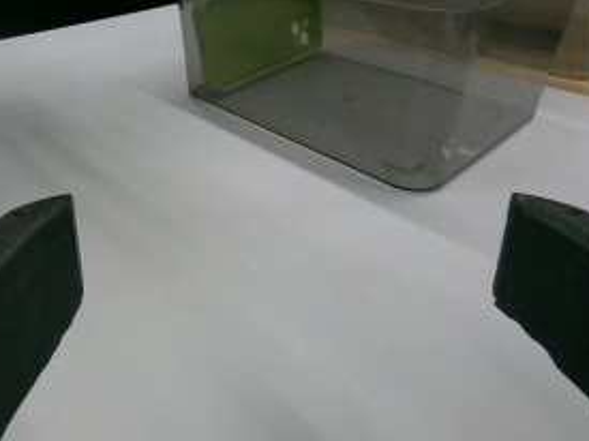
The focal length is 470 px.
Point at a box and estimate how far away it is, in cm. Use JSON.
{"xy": [375, 50], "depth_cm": 23.3}
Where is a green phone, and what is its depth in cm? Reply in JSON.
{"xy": [260, 28], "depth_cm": 29.0}
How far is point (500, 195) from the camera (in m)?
0.25
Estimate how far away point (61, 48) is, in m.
0.51
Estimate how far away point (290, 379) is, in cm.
16.3
